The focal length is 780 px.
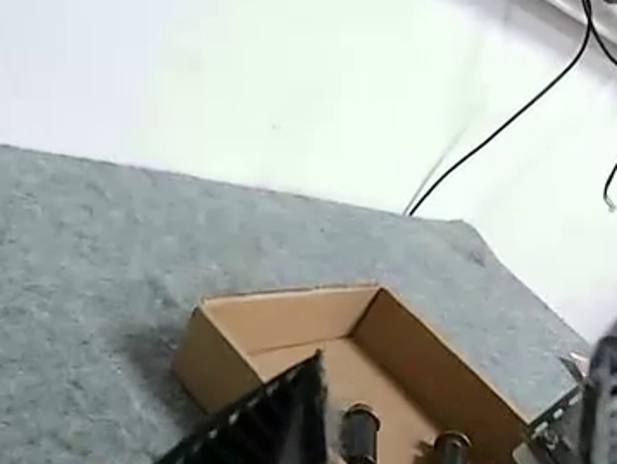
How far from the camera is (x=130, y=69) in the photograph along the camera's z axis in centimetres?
50.1

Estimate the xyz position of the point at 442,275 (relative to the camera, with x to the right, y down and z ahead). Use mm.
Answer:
(117, 38, 675)

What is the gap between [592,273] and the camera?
98.5 cm

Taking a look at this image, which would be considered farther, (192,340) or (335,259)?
(335,259)

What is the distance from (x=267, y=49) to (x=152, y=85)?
86 mm

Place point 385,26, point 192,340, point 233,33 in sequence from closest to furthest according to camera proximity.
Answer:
1. point 192,340
2. point 233,33
3. point 385,26

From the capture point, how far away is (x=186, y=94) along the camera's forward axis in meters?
0.533

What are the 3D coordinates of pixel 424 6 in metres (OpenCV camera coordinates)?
(0.090, -0.174, 0.603)

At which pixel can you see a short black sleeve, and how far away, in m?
(364, 440), 0.371 m

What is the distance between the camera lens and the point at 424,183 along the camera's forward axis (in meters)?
0.727

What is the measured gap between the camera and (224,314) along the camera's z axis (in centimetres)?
37.9

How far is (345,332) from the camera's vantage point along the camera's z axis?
469 millimetres

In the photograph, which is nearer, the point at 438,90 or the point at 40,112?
the point at 40,112

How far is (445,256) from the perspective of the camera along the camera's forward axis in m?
0.717

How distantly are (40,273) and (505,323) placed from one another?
1.278 feet

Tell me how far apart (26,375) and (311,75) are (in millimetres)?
328

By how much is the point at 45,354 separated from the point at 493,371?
32.2 centimetres

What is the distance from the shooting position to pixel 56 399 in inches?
12.96
